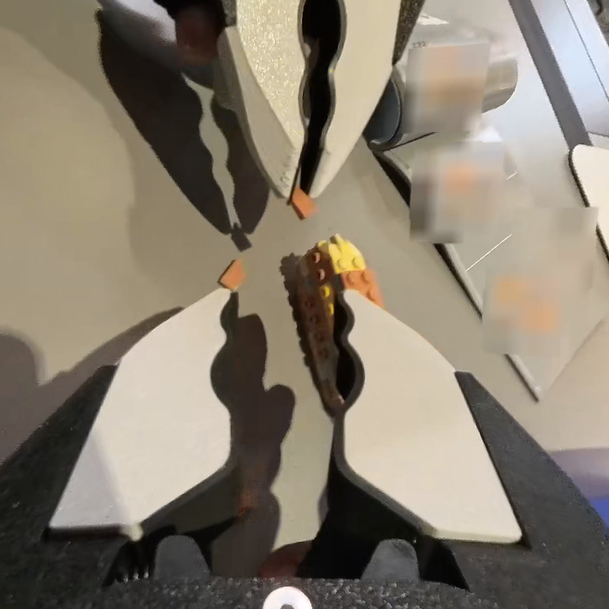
- camera range to the spot at (453, 412): 84 mm.
- the spot at (165, 564) to the spot at (338, 576) dist: 147 mm.
- sensor-to-spot at (338, 576) distance: 174 mm.
- foreground pick, the spot at (542, 503) vs the spot at (34, 199): The spot at (542, 503).
- closer one (the spot at (410, 478), the spot at (38, 404)): The spot at (410, 478).
